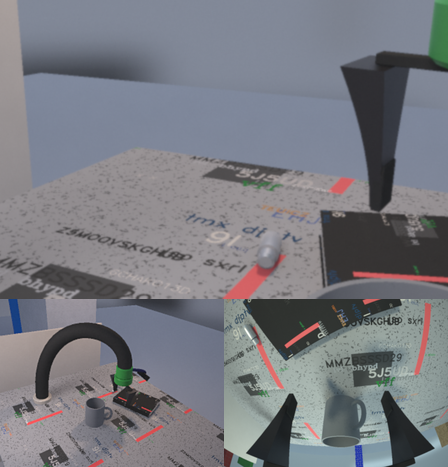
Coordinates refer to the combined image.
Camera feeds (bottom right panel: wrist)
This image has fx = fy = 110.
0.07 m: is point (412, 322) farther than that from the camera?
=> yes
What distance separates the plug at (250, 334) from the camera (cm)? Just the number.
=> 14.6
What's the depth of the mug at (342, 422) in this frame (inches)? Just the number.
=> 8.1
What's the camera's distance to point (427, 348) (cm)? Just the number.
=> 16.4
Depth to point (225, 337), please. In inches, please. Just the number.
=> 6.0
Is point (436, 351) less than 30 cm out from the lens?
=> yes
